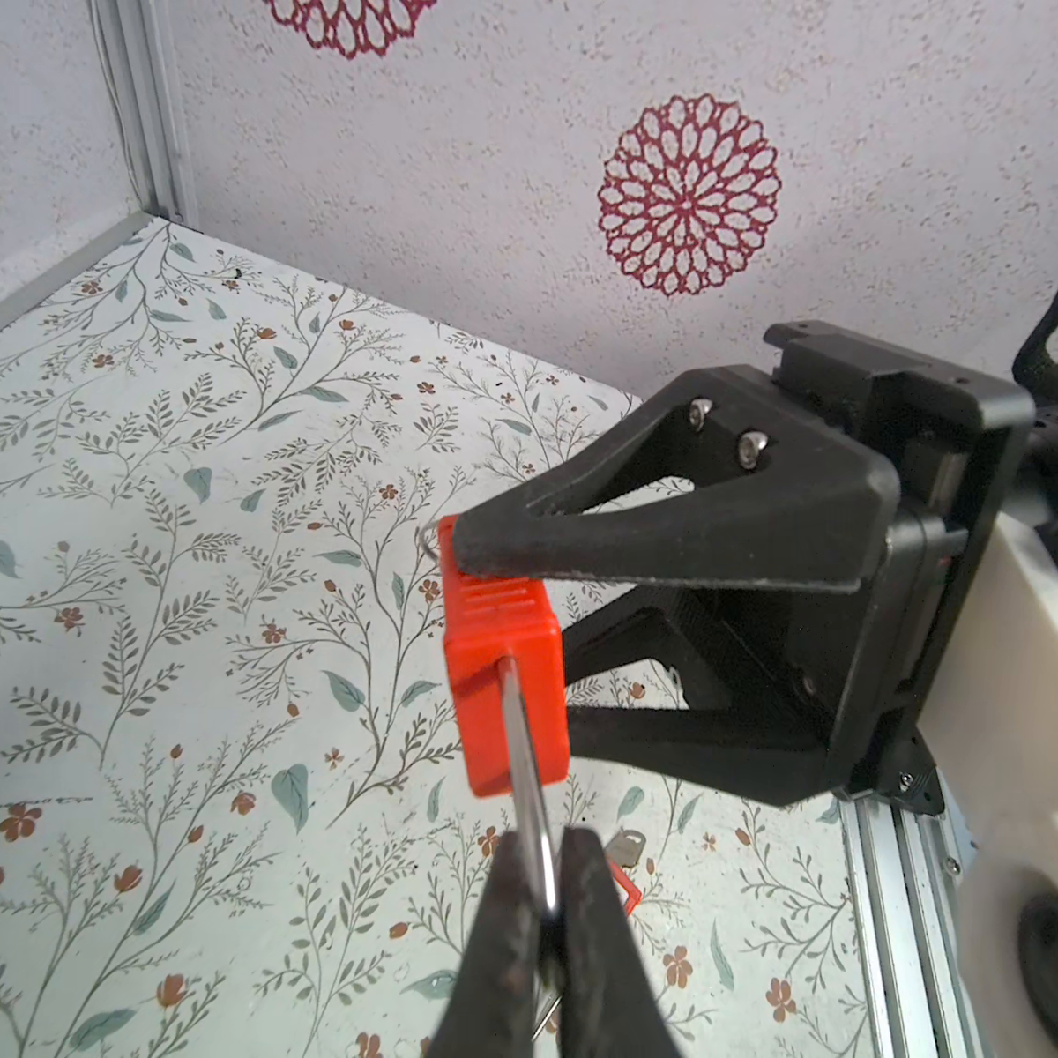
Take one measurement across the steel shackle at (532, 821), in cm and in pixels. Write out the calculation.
Physical size ≈ 4.1 cm
Edges: (504, 657), (551, 924)
Size in the image = √((551 - 504)² + (924 - 657)²) = 271 px
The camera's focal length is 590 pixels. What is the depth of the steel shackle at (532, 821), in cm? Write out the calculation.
Depth = focal length · physical size / size in the image = 590 · 4.1 / 271 = 8.9 cm
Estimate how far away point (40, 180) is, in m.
0.52
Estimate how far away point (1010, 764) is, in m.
0.11
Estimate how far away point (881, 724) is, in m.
0.14
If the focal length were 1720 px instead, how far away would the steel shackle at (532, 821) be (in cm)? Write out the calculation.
Depth = focal length · physical size / size in the image = 1720 · 4.1 / 271 = 26.0 cm
